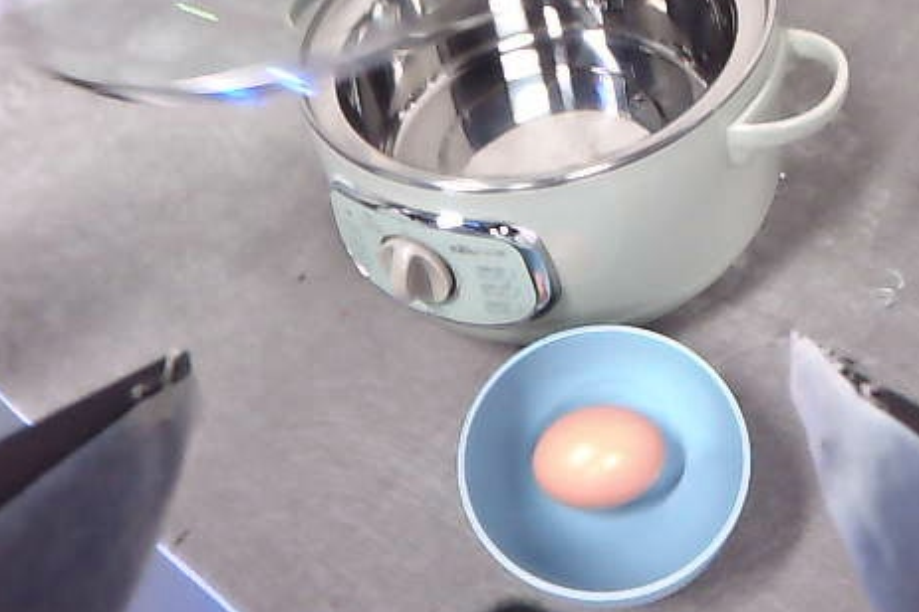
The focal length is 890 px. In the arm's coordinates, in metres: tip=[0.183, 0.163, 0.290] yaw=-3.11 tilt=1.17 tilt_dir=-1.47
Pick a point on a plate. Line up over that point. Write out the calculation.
Plate: pixel (489, 491)
Where the gripper would land: below the picture
Offset right in the picture ≈ -0.042 m
Offset up in the picture ≈ 0.110 m
Picture right, in the arm's axes = (cos(yaw), sin(yaw)) = (cos(-3.11), sin(-3.11)) = (-1.000, -0.032)
Picture up, in the arm's axes = (-sin(yaw), cos(yaw)) = (0.032, -1.000)
Move = offset right × picture right + offset up × picture up = -0.042 × (-1.000, -0.032) + 0.110 × (0.032, -1.000) = (0.046, -0.109) m
Target = tip + move = (0.183, 0.163) + (0.046, -0.109) = (0.229, 0.054) m
Distance to move = √(0.046² + (-0.109)²) = 0.118 m
Lined up before the move (within 0.02 m)? 0.118 ≥ 0.02, so no
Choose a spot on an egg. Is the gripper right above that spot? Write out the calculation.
Egg: pixel (602, 458)
Where the gripper would land: below the picture
Offset right in the picture ≈ 0.009 m
Offset up in the picture ≈ 0.119 m
Picture right, in the arm's axes = (cos(yaw), sin(yaw)) = (cos(-3.11), sin(-3.11)) = (-1.000, -0.032)
Picture up, in the arm's axes = (-sin(yaw), cos(yaw)) = (0.032, -1.000)
Move = offset right × picture right + offset up × picture up = 0.009 × (-1.000, -0.032) + 0.119 × (0.032, -1.000) = (-0.005, -0.119) m
Target = tip + move = (0.183, 0.163) + (-0.005, -0.119) = (0.178, 0.044) m
Distance to move = √((-0.005)² + (-0.119)²) = 0.119 m
Lined up (within 0.02 m)? 0.119 ≥ 0.02, so no
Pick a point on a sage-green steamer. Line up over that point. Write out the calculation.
Sage-green steamer: pixel (648, 245)
Where the gripper would land: below the picture
Offset right in the picture ≈ 0.037 m
Offset up in the picture ≈ 0.193 m
Picture right, in the arm's axes = (cos(yaw), sin(yaw)) = (cos(-3.11), sin(-3.11)) = (-1.000, -0.032)
Picture up, in the arm's axes = (-sin(yaw), cos(yaw)) = (0.032, -1.000)
Move = offset right × picture right + offset up × picture up = 0.037 × (-1.000, -0.032) + 0.193 × (0.032, -1.000) = (-0.031, -0.194) m
Target = tip + move = (0.183, 0.163) + (-0.031, -0.194) = (0.152, -0.031) m
Distance to move = √((-0.031)² + (-0.194)²) = 0.196 m
Lined up before the move (within 0.02 m)? 0.196 ≥ 0.02, so no
